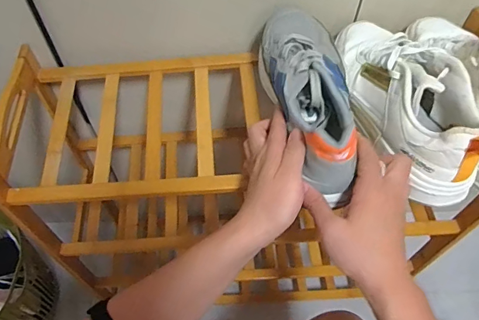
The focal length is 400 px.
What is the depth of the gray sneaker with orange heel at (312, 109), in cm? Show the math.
Edge pixels: (269, 17), (347, 200)
True size ≈ 23.8 cm
Size in the image = √((347 − 269)² + (200 − 17)²) = 199 px
Distance = focal length × true size ÷ size in the image = 400 × 23.8 ÷ 199 = 47.8 cm
